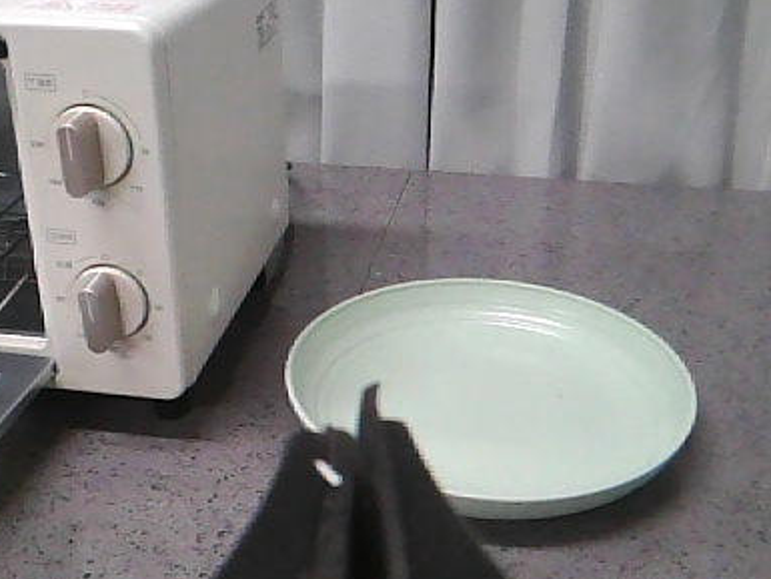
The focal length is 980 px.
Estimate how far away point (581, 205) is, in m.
0.744
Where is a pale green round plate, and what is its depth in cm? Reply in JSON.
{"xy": [541, 405], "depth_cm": 49.4}
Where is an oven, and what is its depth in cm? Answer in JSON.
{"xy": [65, 111], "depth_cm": 40.9}
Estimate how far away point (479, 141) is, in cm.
79.6
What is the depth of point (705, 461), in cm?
46.2
